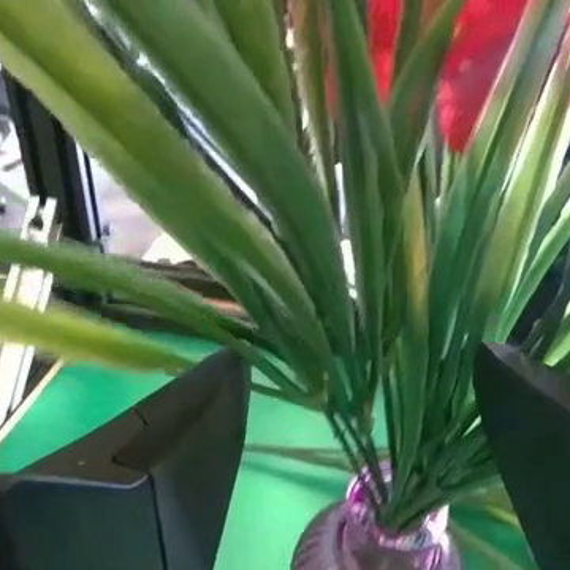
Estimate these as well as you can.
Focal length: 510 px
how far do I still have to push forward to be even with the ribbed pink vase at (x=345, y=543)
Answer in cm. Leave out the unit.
2.5
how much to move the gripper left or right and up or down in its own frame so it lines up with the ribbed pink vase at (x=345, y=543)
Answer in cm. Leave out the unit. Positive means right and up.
[-0.4, -7.9]
